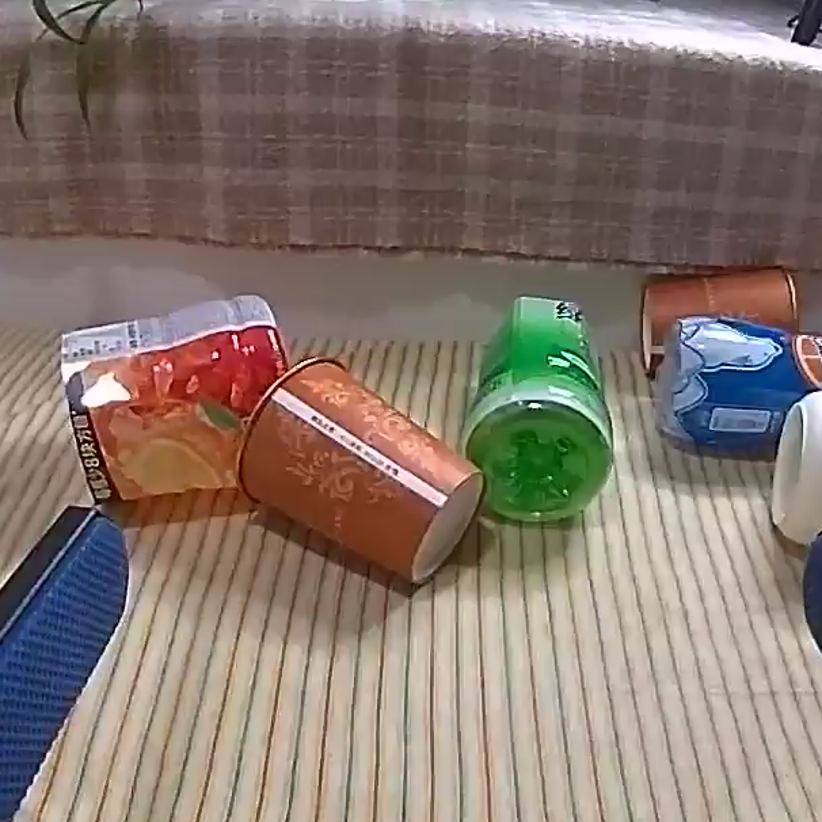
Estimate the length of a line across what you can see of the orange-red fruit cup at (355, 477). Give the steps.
Real size ≈ 5.7 cm
Edges: (318, 531), (401, 414)
Size in pixels = √((401 - 318)² + (531 - 414)²) = 143 px
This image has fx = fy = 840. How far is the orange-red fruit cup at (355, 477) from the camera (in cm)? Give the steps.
Distance from the camera = focal length × real size / size in pixels = 840 × 5.7 / 143 = 33.5 cm
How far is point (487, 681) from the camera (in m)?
0.281
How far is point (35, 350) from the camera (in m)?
0.456
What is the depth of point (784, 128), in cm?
45.1
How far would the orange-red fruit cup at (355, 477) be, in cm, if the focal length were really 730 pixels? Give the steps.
Distance from the camera = focal length × real size / size in pixels = 730 × 5.7 / 143 = 29.1 cm
